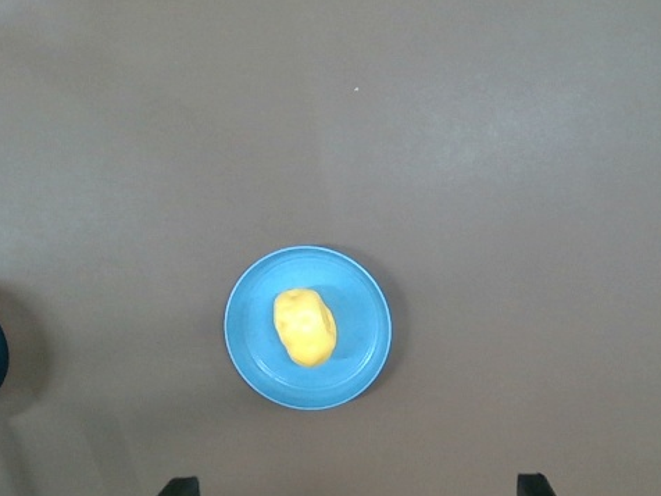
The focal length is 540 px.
- Held up at the same distance, which would hide a larger area of the wall behind it, the potato or the plate at x=364, y=348?
1) the plate
2) the potato
- 1)
- Someone mistakenly called the smaller of these two the bigger one. Which did they call bigger, the plate at x=364, y=348 or the potato?
1) the plate
2) the potato
- 2)
